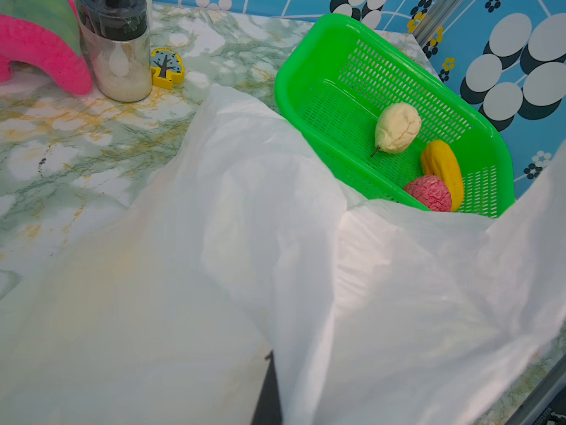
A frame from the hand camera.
Query: i need the depth for the spot at pixel (524,18)
Roughly is fine. Write numbers in words.
Result: Fifty-seven centimetres.
Query: i need the depth for the spot at pixel (125,151)
Roughly is fine. Write numbers in words.
Result: Thirty-three centimetres.
Query: i need the depth for the spot at pixel (263,82)
Roughly is fine. Write numbers in words.
Result: Forty-six centimetres.
Query: i need the depth for the spot at pixel (548,106)
Roughly is fine. Write numbers in words.
Result: Fifty-seven centimetres.
